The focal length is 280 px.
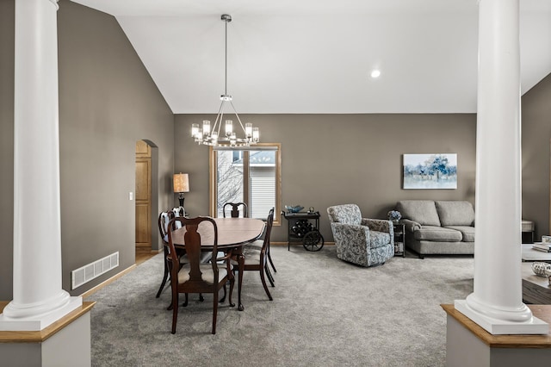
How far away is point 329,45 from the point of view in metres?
4.36

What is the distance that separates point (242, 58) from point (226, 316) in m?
3.82

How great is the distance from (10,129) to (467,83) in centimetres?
662

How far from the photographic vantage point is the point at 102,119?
141 inches

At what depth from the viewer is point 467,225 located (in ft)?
17.7

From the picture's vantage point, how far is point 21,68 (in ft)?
4.97

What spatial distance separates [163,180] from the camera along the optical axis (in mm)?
5379

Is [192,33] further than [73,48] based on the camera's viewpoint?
Yes

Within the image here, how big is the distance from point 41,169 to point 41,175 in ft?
0.11

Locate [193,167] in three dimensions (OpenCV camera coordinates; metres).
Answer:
(-1.75, -0.34, 5.95)

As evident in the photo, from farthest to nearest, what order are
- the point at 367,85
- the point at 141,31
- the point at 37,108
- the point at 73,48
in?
the point at 367,85 → the point at 141,31 → the point at 73,48 → the point at 37,108

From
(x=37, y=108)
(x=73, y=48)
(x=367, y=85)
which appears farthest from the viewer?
(x=367, y=85)

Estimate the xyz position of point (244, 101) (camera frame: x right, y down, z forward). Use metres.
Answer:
(-0.63, -1.64, 5.58)

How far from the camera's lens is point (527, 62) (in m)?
4.73

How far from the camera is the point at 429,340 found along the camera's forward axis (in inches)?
90.9

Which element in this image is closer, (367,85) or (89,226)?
(89,226)

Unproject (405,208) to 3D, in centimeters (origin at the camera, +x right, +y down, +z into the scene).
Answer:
(258, 50, 552)

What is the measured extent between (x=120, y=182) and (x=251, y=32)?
289 cm

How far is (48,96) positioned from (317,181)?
4.86 m

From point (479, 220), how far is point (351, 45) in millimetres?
3678

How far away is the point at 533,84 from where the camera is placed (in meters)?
5.21

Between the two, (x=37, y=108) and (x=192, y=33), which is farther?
(x=192, y=33)

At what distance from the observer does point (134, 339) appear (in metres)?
2.33
